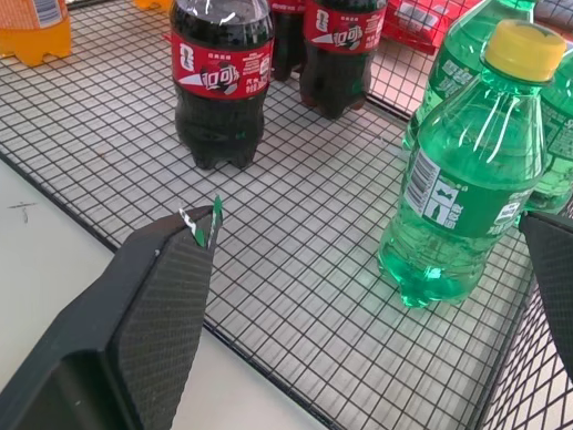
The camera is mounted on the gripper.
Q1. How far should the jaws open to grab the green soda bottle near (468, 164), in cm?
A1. 5.8 centimetres

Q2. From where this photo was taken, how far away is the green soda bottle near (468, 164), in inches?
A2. 7.6 inches

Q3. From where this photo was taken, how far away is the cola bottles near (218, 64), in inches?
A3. 10.0 inches

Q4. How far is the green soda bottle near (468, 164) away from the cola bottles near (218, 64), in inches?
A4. 6.0 inches

